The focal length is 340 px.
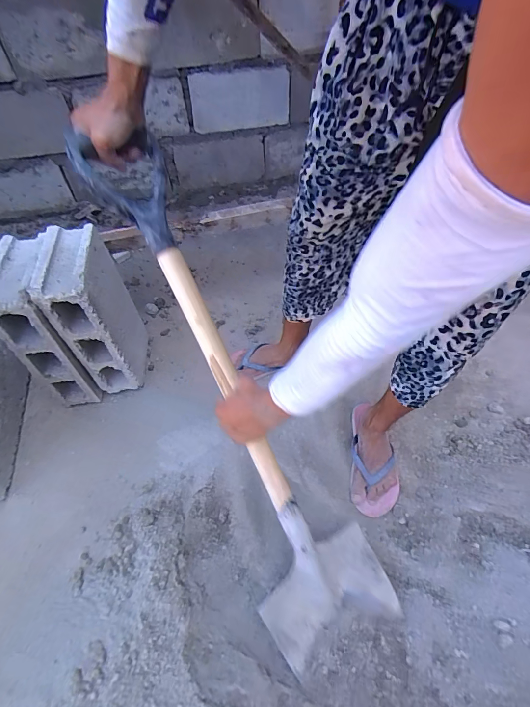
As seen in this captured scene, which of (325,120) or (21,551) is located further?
(21,551)

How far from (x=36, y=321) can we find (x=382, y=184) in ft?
2.169

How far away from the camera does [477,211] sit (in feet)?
0.529

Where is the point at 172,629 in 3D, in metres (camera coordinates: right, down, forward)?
(-0.150, 0.446, 0.549)

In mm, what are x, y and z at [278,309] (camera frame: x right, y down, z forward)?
(45, -149, 1142)

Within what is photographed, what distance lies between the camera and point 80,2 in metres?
1.098

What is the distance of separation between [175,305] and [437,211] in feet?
3.499

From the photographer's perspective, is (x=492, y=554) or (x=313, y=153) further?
(x=492, y=554)

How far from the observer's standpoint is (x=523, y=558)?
2.061 ft

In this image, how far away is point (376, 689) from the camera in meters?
0.553

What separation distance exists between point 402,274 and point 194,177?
162.3 cm

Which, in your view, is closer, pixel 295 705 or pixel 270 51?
pixel 295 705

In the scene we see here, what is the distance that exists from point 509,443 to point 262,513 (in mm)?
618

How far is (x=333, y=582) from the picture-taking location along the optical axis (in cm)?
62.4

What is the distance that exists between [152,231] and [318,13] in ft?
4.693

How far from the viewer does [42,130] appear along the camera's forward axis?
52.91 inches

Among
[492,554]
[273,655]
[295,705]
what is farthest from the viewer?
[492,554]

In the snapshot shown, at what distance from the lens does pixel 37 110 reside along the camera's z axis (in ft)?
4.290

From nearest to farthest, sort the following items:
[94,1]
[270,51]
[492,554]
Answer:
[492,554], [94,1], [270,51]

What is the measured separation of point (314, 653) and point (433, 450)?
499 millimetres

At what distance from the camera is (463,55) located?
0.358 m

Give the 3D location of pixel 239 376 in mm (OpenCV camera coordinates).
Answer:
(-37, 35, 503)

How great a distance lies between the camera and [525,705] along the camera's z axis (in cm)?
51.8
